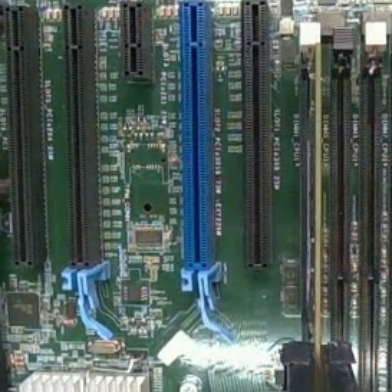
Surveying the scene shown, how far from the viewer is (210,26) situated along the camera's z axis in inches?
7.51

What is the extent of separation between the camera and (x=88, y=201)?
0.20 metres

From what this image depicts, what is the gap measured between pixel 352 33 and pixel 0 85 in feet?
0.41

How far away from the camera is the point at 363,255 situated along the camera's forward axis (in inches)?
7.46

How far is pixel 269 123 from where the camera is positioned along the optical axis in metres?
0.19

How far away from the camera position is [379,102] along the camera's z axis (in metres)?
0.18

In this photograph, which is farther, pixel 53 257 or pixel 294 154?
pixel 53 257

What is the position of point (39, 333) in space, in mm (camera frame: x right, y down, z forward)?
(-56, 50, 219)

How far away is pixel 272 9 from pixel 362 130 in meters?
0.05

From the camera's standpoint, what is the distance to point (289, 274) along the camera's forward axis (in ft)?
0.65

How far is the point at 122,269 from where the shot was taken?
0.688 feet

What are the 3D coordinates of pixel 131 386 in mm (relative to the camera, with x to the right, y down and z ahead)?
(-22, 67, 206)

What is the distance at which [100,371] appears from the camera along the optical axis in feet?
0.70

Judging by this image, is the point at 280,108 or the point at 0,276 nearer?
the point at 280,108

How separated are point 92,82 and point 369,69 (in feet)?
0.31

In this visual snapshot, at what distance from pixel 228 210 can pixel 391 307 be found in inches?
2.59

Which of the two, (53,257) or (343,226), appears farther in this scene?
(53,257)
